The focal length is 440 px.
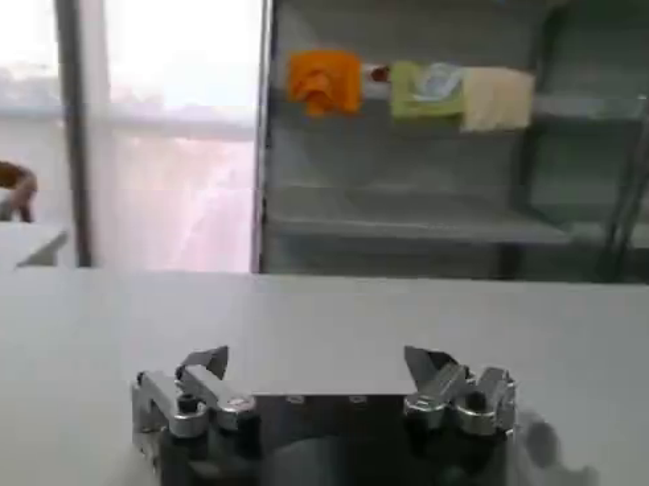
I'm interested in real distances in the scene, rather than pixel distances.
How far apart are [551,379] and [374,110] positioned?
3.908 ft

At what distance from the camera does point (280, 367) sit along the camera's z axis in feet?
1.360

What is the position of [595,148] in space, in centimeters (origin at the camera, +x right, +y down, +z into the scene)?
(90.0, -31.5, 152.0)

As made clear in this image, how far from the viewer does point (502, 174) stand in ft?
5.357

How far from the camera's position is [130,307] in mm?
494

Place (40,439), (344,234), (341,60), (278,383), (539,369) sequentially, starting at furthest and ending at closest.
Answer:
(344,234) > (341,60) > (539,369) > (278,383) > (40,439)

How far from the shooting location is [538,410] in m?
0.397

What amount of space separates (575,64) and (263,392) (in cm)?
155.7

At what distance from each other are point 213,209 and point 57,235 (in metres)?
1.032

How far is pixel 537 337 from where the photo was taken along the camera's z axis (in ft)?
1.740

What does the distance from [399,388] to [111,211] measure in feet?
5.227

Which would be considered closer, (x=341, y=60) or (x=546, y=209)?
(x=341, y=60)

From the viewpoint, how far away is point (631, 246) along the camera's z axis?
1357mm

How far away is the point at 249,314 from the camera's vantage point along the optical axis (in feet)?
1.667

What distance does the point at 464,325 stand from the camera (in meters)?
0.543

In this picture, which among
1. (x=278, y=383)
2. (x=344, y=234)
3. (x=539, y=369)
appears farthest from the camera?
(x=344, y=234)

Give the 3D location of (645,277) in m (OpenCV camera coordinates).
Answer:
(1.278, 0.141, 1.829)

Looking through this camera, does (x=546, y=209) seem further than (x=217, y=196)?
No

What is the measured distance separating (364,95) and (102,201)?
1136 mm

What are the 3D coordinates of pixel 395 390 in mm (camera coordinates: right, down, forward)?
(64, 135, 401)

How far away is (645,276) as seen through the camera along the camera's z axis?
5.993 feet

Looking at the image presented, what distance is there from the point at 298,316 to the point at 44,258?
1.397ft

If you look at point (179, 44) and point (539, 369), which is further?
point (179, 44)
